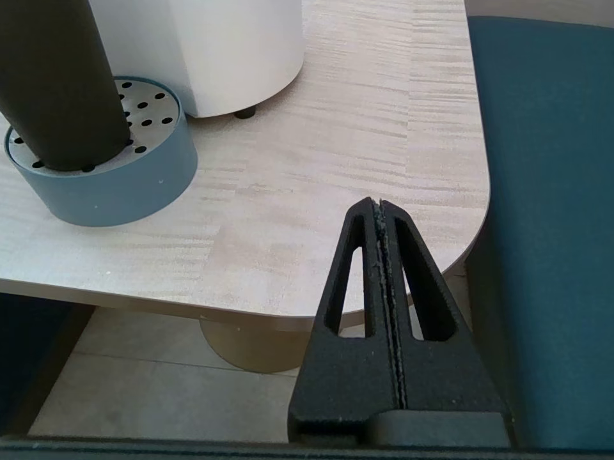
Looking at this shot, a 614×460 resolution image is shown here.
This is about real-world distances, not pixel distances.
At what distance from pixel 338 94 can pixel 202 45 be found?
0.144 metres

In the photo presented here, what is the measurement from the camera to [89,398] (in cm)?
100.8

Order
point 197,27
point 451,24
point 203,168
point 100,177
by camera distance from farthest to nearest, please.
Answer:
point 451,24 → point 203,168 → point 197,27 → point 100,177

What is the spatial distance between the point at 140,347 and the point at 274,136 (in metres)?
0.886

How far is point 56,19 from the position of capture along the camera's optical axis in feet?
0.737

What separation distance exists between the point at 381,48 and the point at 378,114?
12.7 cm

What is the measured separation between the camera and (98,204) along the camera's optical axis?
0.300 m

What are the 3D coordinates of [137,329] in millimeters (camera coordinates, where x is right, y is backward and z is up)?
(-433, -1110, -256)

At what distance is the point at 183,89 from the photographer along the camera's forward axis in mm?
352

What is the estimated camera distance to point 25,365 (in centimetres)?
91.7

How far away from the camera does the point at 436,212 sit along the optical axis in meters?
0.316

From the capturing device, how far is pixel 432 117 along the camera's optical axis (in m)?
0.389

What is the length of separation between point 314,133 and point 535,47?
99.0 cm

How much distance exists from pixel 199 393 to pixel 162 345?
16.6 centimetres

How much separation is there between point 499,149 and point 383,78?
48.5 centimetres

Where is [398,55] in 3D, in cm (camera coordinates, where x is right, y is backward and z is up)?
(10.5, -46.3, 19.8)

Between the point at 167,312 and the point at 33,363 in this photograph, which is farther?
the point at 33,363

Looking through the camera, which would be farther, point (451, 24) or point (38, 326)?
point (38, 326)

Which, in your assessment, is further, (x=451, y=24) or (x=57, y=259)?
(x=451, y=24)

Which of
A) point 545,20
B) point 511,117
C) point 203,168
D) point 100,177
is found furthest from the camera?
point 545,20

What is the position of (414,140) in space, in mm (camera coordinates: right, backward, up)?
(97, -369, 81)

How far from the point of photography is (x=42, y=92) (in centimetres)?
24.3

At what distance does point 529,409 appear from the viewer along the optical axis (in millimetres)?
522
